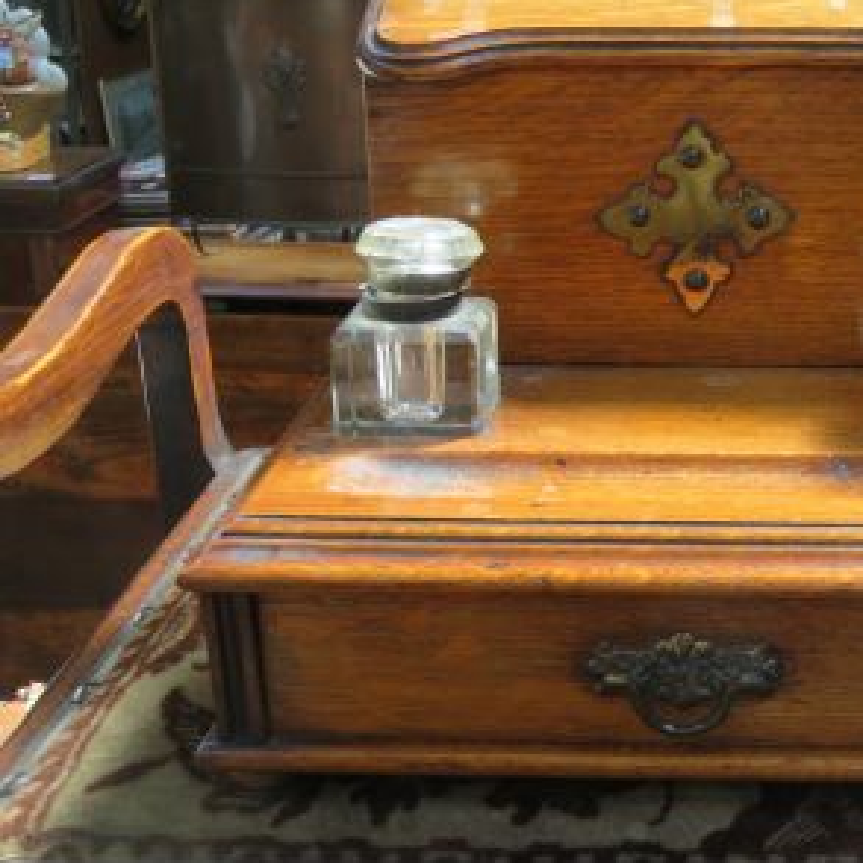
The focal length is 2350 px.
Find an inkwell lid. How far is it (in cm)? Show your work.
Position in the image: (416, 263)
Endpoints: (369, 281), (481, 242)
Size in pixels = sqrt((481 - 369)^2 + (281 - 242)^2) = 119 px
Real size: about 4.4 cm
Distance = focal length * real size / size in pixels = 2350 * 4.4 / 119 = 86.9 cm
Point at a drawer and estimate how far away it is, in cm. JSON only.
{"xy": [690, 681], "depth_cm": 81.7}
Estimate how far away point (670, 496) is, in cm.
84.2
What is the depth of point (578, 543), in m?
0.814
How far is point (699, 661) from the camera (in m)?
0.816
